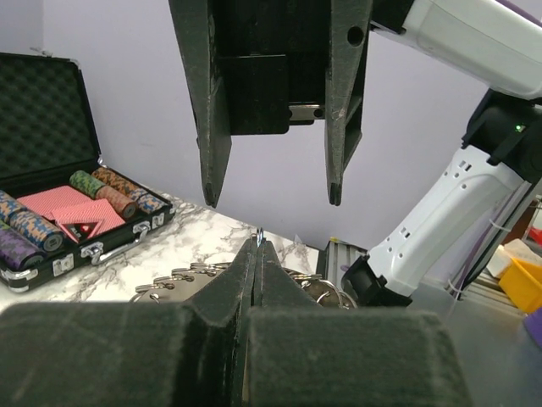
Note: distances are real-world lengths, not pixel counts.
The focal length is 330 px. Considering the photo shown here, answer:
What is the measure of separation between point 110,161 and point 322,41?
75.9 centimetres

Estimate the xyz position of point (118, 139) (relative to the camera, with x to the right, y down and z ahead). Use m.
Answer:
(-0.365, -0.161, 0.780)

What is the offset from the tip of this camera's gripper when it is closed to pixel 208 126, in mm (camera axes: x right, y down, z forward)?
(-24, -57, 9)

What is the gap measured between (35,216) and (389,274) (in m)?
0.511

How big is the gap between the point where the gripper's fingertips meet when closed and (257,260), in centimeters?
3.1

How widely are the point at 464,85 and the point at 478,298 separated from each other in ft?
1.555

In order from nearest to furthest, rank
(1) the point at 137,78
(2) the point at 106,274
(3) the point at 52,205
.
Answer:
(2) the point at 106,274, (3) the point at 52,205, (1) the point at 137,78

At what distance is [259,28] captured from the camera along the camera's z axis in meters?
0.182

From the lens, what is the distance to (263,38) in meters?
0.185

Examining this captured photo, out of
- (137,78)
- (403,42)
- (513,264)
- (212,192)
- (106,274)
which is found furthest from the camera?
(513,264)

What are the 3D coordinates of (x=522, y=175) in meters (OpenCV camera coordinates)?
(0.270, -0.034, 0.354)

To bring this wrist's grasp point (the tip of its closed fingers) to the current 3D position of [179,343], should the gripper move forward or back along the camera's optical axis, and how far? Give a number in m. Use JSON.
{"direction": "back", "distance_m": 0.112}

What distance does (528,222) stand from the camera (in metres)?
0.909

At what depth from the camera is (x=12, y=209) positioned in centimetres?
48.8

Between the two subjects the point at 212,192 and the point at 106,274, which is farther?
the point at 106,274

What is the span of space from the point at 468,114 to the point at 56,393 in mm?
717

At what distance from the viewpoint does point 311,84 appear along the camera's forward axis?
0.202 metres

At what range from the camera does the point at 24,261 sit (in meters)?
0.421

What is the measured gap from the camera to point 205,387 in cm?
5.0

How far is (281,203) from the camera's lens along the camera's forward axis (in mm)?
764

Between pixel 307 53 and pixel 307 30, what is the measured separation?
12mm

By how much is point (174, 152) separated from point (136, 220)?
24.9cm

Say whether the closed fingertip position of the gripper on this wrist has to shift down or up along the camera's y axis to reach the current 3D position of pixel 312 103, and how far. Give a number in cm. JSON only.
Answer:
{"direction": "up", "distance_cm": 8.5}

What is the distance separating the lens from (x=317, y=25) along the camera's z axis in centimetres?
17.9

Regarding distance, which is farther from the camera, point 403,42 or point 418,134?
point 418,134

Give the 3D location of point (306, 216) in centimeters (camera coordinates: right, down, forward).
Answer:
(7.8, 2.1, 76.7)
